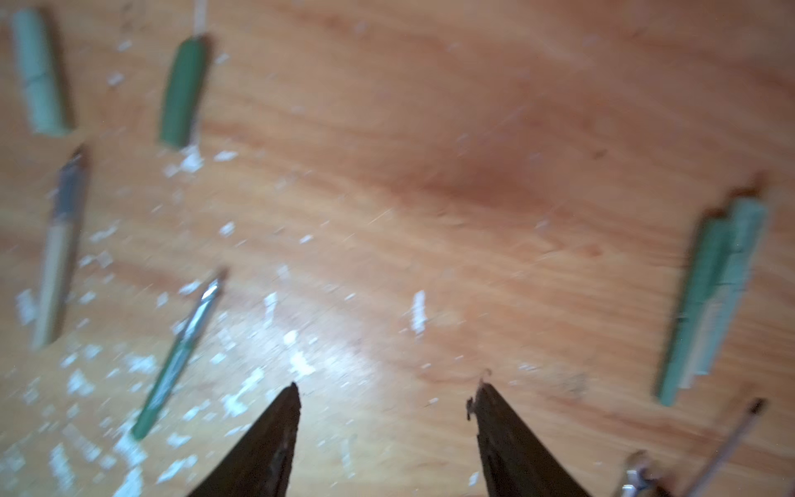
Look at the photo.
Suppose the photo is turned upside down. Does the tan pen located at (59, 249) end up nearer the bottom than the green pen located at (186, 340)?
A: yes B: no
A
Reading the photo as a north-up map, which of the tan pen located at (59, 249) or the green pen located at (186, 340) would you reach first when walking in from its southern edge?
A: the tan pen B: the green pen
B
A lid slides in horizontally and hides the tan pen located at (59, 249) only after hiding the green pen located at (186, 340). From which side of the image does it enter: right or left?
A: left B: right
B
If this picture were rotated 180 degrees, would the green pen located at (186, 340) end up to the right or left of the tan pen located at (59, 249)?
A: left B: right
A
